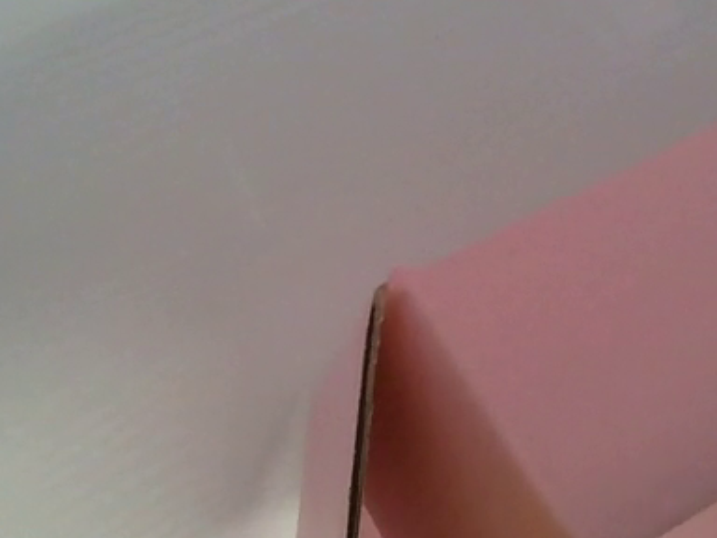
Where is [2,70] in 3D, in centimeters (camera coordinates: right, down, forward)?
(-8.7, -4.9, 17.9)

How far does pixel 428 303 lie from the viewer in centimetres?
8.6

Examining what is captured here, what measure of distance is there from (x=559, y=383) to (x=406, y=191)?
126 millimetres

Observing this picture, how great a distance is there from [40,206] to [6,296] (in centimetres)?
2.3

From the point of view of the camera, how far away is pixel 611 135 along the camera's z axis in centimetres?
22.2

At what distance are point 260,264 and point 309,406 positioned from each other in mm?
40

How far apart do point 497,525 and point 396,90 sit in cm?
14.2

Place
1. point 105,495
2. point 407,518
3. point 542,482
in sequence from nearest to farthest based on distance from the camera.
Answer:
point 542,482, point 407,518, point 105,495

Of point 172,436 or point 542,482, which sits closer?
point 542,482

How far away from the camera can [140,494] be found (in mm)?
181

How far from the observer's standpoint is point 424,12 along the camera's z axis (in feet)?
0.69

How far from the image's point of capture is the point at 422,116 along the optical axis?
20.7 centimetres

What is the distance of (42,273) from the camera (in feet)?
0.58

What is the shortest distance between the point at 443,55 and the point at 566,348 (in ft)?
0.47

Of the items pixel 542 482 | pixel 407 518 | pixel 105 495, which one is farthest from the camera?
pixel 105 495

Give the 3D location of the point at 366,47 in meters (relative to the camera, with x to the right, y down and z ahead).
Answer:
(0.002, -0.060, 0.204)

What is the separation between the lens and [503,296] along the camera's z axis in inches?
3.44

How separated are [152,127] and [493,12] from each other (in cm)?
10.2

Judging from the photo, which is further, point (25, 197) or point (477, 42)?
point (477, 42)

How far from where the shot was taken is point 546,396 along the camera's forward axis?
0.08 metres

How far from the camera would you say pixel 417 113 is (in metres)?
0.21

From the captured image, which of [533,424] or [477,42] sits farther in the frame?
[477,42]

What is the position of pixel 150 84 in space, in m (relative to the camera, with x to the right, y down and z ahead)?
(-0.053, -0.047, 0.188)
